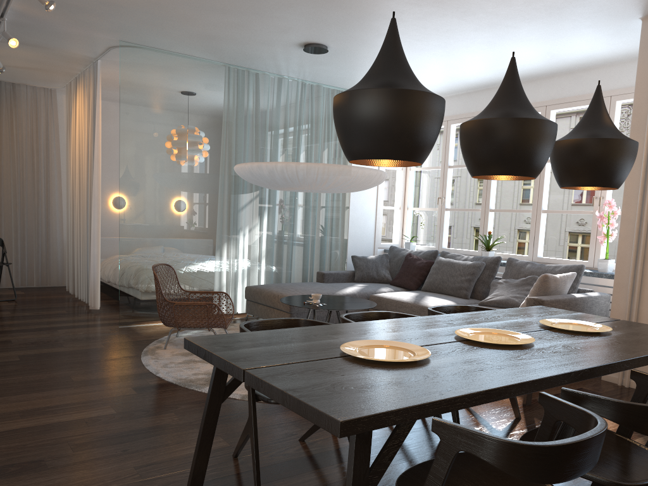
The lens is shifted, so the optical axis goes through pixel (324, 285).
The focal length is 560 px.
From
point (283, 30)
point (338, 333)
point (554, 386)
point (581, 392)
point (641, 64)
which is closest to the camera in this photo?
point (581, 392)

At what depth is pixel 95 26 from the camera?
16.3ft

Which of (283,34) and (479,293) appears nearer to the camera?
(283,34)

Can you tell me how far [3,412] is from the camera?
3231 mm

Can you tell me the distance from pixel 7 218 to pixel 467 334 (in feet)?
23.3

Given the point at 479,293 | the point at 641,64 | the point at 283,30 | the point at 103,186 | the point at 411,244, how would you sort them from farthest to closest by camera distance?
1. the point at 103,186
2. the point at 411,244
3. the point at 479,293
4. the point at 283,30
5. the point at 641,64

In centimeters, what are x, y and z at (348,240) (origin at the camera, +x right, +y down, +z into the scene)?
(31, -57, 722)

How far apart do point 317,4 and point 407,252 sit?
130 inches

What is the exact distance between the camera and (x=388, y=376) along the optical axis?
6.18 ft

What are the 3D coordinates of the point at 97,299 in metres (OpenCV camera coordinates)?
(-2.55, 0.16, 6.29)

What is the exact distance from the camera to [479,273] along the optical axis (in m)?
5.78

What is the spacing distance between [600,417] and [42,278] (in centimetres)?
794

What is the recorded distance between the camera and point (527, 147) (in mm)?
2295

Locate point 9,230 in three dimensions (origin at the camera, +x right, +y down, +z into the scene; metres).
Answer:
(-4.28, -0.75, 7.62)

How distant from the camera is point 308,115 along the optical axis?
21.8ft

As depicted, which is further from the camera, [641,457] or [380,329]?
[380,329]

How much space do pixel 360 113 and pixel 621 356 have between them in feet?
4.91

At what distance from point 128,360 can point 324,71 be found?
3729 millimetres

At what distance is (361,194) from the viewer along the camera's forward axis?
23.8ft

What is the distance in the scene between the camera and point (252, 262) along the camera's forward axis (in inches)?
254

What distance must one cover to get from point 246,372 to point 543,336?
157 cm

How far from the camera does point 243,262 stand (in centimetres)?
639

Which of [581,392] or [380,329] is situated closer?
[581,392]
